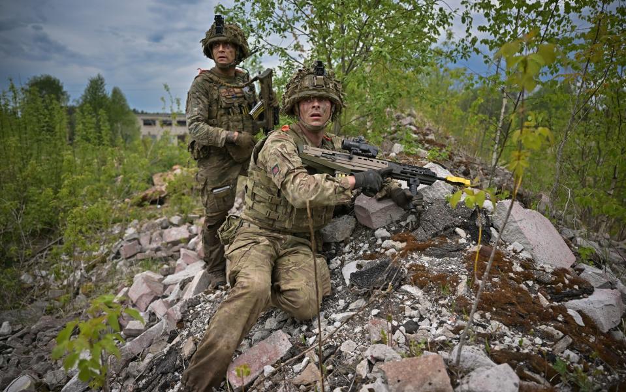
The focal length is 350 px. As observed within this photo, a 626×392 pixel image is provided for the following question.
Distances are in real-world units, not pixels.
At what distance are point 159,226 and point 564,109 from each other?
25.7ft

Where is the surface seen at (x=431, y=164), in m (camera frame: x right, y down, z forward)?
(1.41, -0.38, 4.22)

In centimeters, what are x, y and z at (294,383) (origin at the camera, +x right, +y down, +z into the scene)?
(-12, 123, 232)

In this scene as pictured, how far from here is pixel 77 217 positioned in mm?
4480

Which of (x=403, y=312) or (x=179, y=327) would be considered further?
(x=179, y=327)

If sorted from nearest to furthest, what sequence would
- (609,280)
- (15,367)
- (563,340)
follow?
(563,340)
(609,280)
(15,367)

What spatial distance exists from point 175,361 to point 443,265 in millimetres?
2365

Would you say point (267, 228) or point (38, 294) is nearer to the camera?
point (267, 228)

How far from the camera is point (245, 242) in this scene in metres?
3.14

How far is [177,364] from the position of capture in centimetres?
286

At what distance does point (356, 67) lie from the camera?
4781 mm

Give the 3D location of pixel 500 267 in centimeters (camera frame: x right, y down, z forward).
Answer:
(157, 59, 296)

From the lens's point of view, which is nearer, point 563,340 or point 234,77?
point 563,340

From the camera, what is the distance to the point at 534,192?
17.3 feet

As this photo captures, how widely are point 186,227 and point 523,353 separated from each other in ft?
17.9

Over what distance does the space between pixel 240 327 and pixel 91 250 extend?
342 cm

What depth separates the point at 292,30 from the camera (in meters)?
4.96

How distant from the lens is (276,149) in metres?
3.00

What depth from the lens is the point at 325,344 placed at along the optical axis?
2.57 m

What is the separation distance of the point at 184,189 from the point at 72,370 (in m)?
4.62

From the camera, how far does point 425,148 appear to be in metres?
6.20

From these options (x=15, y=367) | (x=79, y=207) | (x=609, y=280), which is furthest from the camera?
(x=79, y=207)

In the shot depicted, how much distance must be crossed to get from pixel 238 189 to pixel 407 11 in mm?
4477
